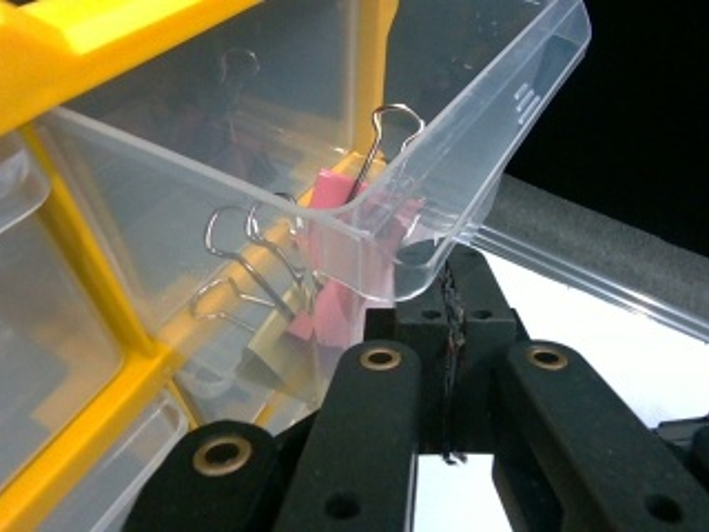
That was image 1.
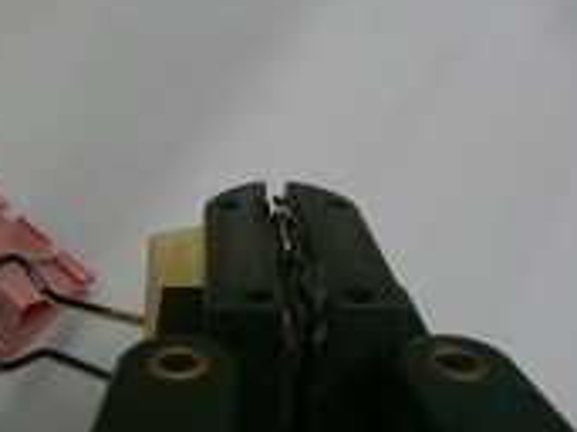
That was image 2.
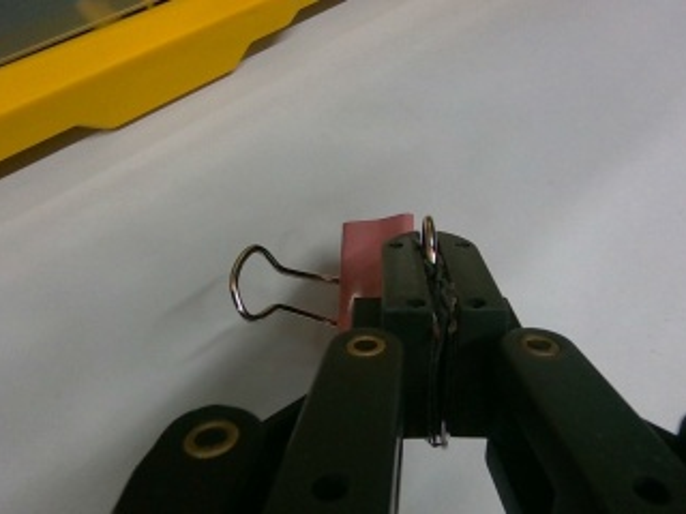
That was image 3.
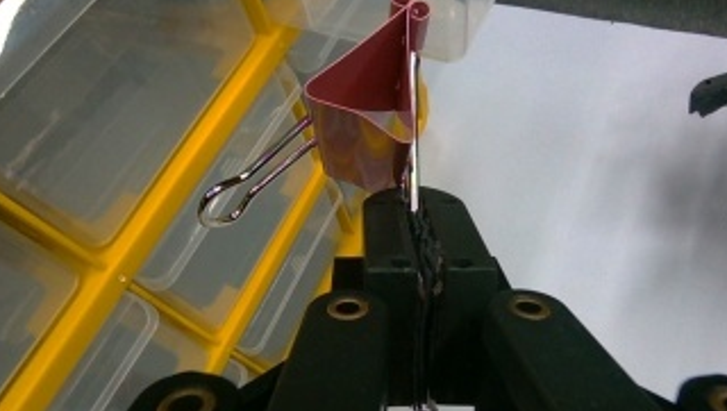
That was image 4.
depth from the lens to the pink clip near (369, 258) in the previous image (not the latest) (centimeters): 11.3
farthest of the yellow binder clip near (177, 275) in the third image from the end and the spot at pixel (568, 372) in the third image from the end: spot at pixel (568, 372) in the third image from the end
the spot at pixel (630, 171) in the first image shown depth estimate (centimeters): 110.1
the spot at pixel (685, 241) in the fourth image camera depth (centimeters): 36.0
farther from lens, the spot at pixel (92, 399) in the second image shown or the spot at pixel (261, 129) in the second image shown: spot at pixel (261, 129) in the second image shown
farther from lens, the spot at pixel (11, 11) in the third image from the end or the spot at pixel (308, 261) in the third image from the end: spot at pixel (11, 11) in the third image from the end
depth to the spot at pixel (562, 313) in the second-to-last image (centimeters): 14.5
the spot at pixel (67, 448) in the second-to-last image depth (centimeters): 12.0
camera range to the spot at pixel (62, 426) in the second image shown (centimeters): 15.9
